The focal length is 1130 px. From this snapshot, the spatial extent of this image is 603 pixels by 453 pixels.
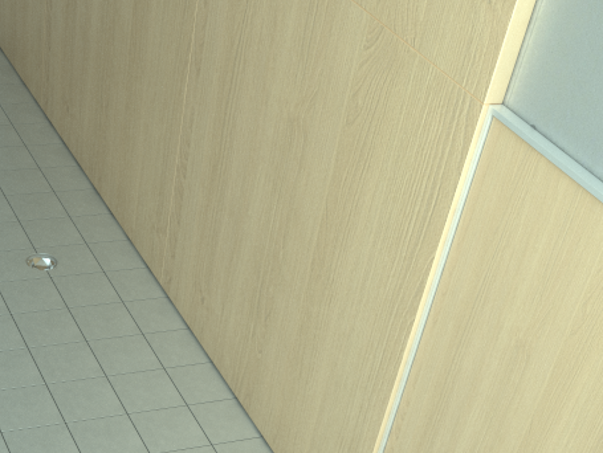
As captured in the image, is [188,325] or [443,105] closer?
[443,105]

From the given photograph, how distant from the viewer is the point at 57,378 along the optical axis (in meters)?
5.66

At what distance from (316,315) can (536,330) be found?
1387 millimetres

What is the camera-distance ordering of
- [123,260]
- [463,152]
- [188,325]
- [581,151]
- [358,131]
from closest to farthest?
[581,151], [463,152], [358,131], [188,325], [123,260]

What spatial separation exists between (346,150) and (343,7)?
509mm

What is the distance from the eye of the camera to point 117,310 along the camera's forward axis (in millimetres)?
6307

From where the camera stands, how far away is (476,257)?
160 inches

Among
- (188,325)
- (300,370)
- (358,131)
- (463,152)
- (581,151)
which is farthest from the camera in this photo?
(188,325)

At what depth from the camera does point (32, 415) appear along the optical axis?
5.36 metres

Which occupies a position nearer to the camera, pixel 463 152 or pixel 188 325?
pixel 463 152

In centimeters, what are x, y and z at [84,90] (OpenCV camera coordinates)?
(-137, -83, 750)

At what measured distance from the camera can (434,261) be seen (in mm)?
4238

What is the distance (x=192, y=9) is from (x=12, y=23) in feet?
10.8

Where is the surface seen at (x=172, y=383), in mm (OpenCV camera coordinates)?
(-648, 778, 5807)

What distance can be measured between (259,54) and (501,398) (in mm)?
2102

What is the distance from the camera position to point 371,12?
455 cm

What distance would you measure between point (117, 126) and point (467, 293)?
3.45 meters

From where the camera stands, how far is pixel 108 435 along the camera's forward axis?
534 cm

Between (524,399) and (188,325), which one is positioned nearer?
(524,399)

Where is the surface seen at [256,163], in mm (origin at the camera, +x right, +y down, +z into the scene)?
(-211, -268, 5434)

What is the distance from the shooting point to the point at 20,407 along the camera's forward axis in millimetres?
5398

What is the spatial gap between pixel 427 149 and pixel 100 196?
142 inches

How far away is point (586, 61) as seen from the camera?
3679mm
